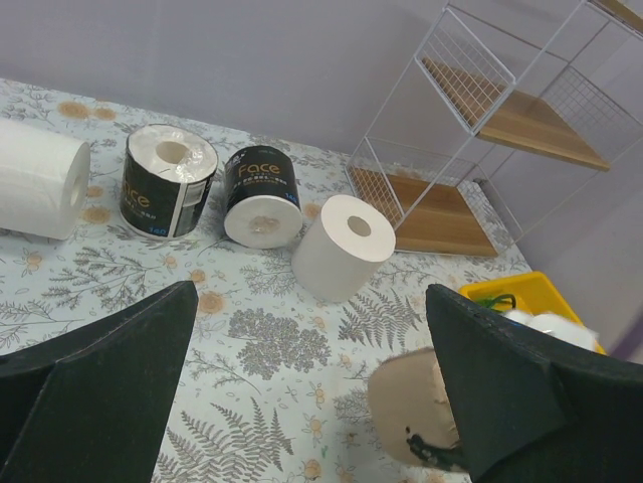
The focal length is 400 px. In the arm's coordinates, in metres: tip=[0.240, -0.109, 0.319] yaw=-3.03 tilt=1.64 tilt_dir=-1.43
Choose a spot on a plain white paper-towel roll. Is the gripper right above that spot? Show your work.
Plain white paper-towel roll: pixel (349, 240)
Going straight down, the gripper lands at: (165, 478)
Error right in the picture ≈ 0.136 m
Error up in the picture ≈ 0.251 m
Picture right, in the arm's axes = (cos(yaw), sin(yaw)) = (cos(-3.03), sin(-3.03)) = (-0.994, -0.111)
Picture up, in the arm's axes = (-sin(yaw), cos(yaw)) = (0.111, -0.994)
Move = error right · picture right + error up · picture up = 0.136 · (-0.994, -0.111) + 0.251 · (0.111, -0.994) = (-0.107, -0.265) m
Target = tip + move = (0.240, -0.109) + (-0.107, -0.265) = (0.133, -0.374) m
Length of the move = √((-0.107)² + (-0.265)²) = 0.286 m
Lined up (within 0.02 m)? 0.286 ≥ 0.02, so no
